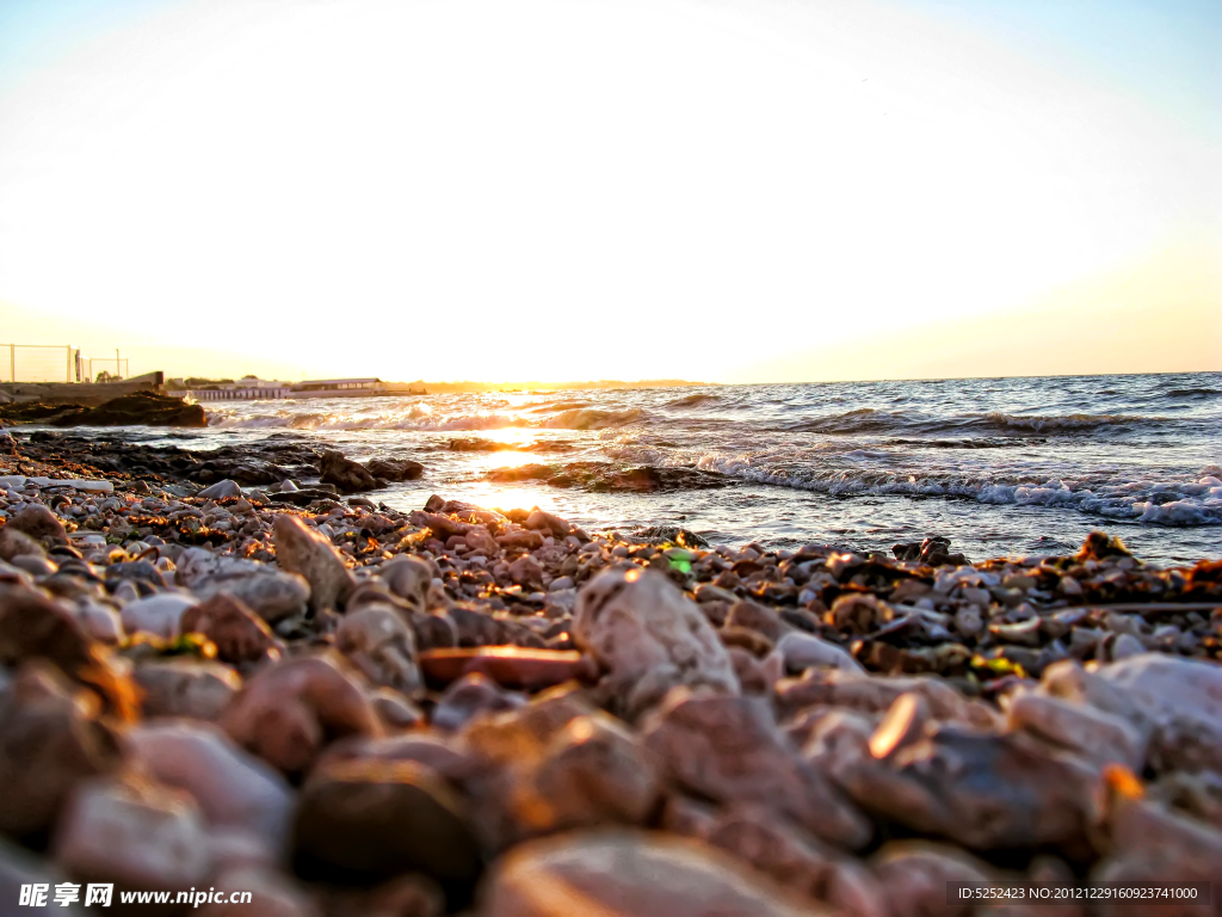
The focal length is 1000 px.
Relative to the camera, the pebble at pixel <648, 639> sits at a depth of 45.2 cm.
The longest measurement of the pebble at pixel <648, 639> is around 8.4 cm.
